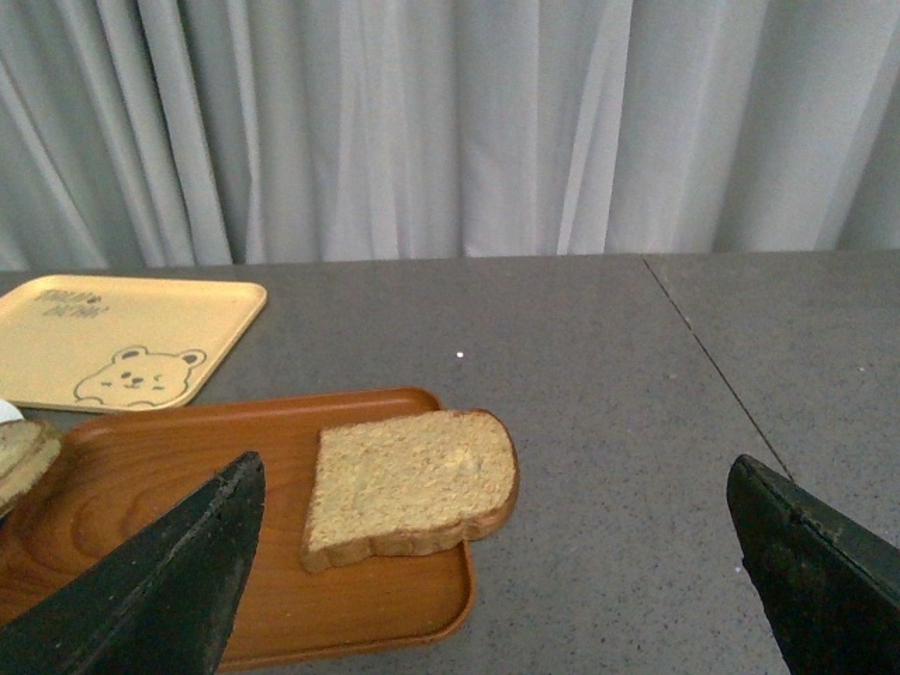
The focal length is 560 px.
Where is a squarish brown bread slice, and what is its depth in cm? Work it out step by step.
Pixel: (407, 487)
Endpoints: (309, 501), (516, 470)
Apparent size = √((516 - 309)² + (501 - 470)²) = 209 px
Physical size ≈ 13.9 cm
Distance = focal length · physical size / apparent size = 560 · 13.9 / 209 = 37.2 cm
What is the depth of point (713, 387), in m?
0.497
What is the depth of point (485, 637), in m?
0.313
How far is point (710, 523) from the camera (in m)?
0.375
